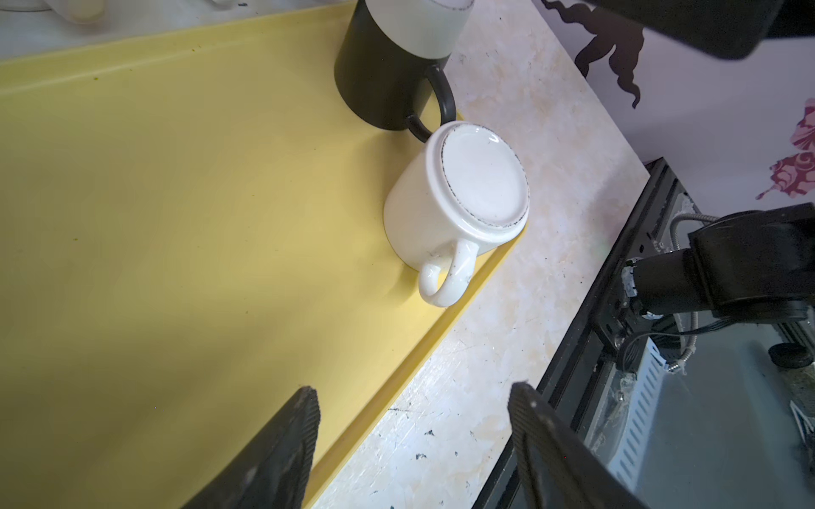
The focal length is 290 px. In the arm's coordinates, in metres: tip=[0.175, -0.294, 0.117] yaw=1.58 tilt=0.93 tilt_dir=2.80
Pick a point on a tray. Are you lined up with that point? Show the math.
Tray: pixel (205, 280)
Spot straight below the gripper: (340, 389)
Offset right in the picture ≈ -0.085 m
Offset up in the picture ≈ 0.057 m
Picture right, in the arm's axes = (cos(yaw), sin(yaw)) = (cos(1.58), sin(1.58)) = (-0.009, 1.000)
Picture up, in the arm's axes = (-sin(yaw), cos(yaw)) = (-1.000, -0.009)
Move = offset right × picture right + offset up × picture up = -0.085 × (-0.009, 1.000) + 0.057 × (-1.000, -0.009) = (-0.056, -0.086) m
New position = tip + move = (0.175, -0.294) + (-0.056, -0.086) = (0.119, -0.380) m
Distance to move = √((-0.056)² + (-0.086)²) = 0.103 m
Lined up (within 0.02 m)? 0.103 ≥ 0.02, so no
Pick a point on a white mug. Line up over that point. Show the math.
White mug: pixel (456, 204)
Spot straight below the gripper: (340, 389)
Offset right in the picture ≈ 0.040 m
Offset up in the picture ≈ 0.093 m
Picture right, in the arm's axes = (cos(yaw), sin(yaw)) = (cos(1.58), sin(1.58)) = (-0.009, 1.000)
Picture up, in the arm's axes = (-sin(yaw), cos(yaw)) = (-1.000, -0.009)
Move = offset right × picture right + offset up × picture up = 0.040 × (-0.009, 1.000) + 0.093 × (-1.000, -0.009) = (-0.093, 0.039) m
New position = tip + move = (0.175, -0.294) + (-0.093, 0.039) = (0.082, -0.255) m
Distance to move = √((-0.093)² + 0.039²) = 0.101 m
Lined up before moving (within 0.02 m)? 0.101 ≥ 0.02, so no
